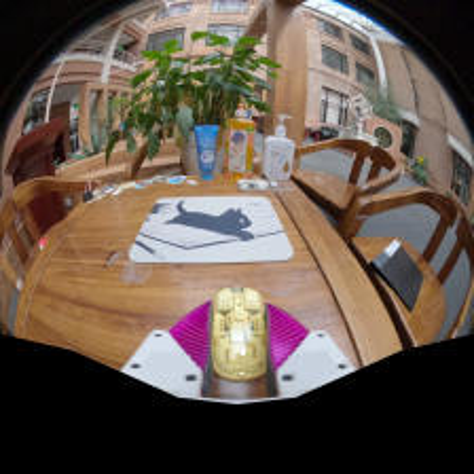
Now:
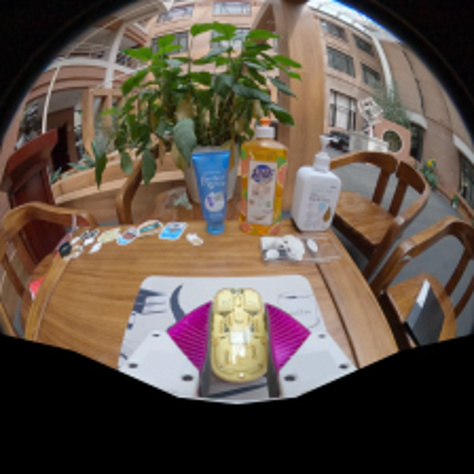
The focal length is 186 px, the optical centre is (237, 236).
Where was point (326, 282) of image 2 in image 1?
[282, 201]
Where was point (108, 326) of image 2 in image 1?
[130, 224]
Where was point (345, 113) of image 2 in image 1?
[337, 109]
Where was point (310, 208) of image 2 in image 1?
[272, 162]
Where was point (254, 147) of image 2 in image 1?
[234, 122]
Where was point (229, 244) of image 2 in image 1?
[216, 183]
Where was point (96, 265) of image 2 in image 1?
[118, 200]
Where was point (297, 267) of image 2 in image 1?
[261, 193]
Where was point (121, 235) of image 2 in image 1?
[137, 185]
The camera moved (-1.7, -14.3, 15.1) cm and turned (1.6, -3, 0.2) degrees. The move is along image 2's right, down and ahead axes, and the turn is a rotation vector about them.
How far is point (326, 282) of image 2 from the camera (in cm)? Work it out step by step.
Match in image 1: (282, 201)
Lens distortion: too large to triangulate
Depth ≈ 26.5 cm
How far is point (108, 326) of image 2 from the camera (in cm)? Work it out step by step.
Match in image 1: (130, 224)
Lens distortion: too large to triangulate
Depth ≈ 18.9 cm
